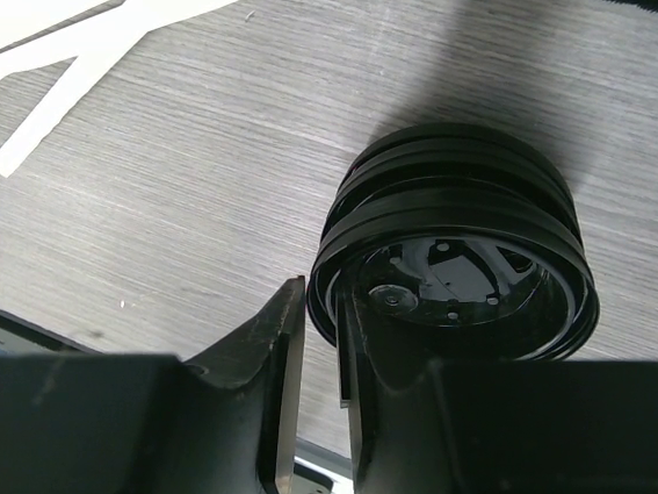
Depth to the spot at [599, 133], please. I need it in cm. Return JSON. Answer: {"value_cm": 15.6}
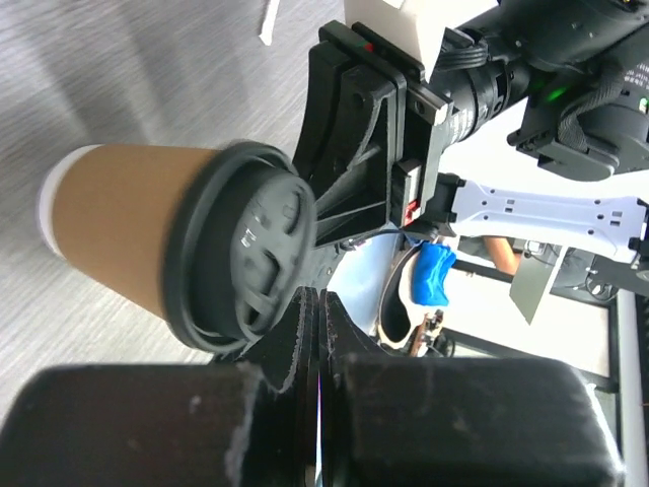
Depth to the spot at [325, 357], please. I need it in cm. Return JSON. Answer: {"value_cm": 8.1}
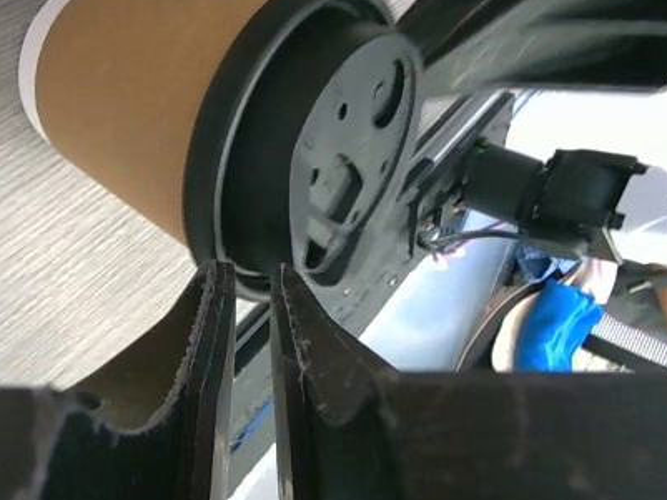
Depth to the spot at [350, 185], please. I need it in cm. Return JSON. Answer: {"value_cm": 17.1}
